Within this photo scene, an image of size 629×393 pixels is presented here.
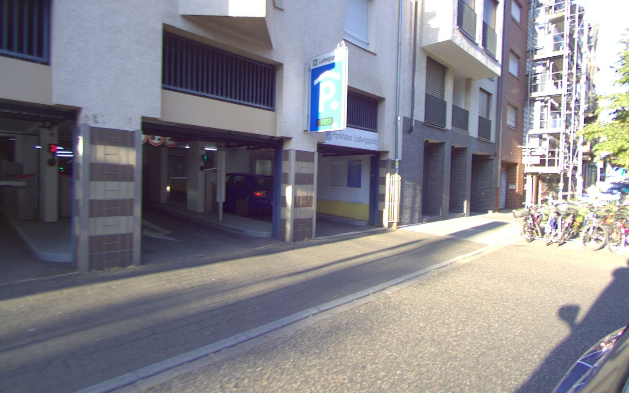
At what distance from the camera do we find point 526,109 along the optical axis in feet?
68.1

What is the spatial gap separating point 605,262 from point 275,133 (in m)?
6.92

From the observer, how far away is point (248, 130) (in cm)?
701

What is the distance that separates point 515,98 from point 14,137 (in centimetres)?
2262

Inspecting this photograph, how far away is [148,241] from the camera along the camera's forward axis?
734 centimetres

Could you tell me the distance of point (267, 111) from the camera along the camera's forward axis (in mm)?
7369

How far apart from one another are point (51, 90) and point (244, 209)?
7.19 metres

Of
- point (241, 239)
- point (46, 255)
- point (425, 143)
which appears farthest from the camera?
point (425, 143)

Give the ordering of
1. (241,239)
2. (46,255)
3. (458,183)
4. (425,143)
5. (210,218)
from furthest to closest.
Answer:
1. (458,183)
2. (425,143)
3. (210,218)
4. (241,239)
5. (46,255)

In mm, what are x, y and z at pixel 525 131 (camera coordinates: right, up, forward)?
(12365, 3685, 20826)

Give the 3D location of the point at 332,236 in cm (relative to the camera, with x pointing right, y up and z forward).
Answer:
(43, -94, 865)

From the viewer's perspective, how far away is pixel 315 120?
771 centimetres

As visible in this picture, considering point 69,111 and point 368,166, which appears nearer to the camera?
point 69,111

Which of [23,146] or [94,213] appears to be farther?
[23,146]

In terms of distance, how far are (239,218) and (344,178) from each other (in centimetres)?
397

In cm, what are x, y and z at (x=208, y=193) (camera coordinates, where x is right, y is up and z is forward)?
(-348, 9, 1149)

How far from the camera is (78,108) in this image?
193 inches

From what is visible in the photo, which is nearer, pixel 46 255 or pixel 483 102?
pixel 46 255

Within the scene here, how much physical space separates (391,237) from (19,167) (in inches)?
461

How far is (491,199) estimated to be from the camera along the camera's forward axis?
17728mm

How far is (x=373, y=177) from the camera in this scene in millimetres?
11056

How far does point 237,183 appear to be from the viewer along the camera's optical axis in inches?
473

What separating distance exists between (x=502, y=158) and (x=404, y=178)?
9244mm
